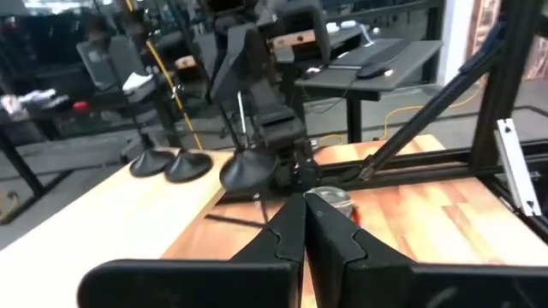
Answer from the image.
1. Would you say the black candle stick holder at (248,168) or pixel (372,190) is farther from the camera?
Pixel (372,190) sits farther back.
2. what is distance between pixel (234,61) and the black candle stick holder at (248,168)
Approximately 11.3 centimetres.
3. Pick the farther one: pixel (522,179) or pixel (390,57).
I think pixel (390,57).
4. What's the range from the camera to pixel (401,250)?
The camera is 39.3 centimetres from pixel (401,250).
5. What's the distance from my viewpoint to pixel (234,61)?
Maybe 24.7 centimetres.
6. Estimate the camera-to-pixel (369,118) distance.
It's roughly 266.6 centimetres from the lens.
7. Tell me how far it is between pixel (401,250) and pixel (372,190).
I get 14.0 centimetres.
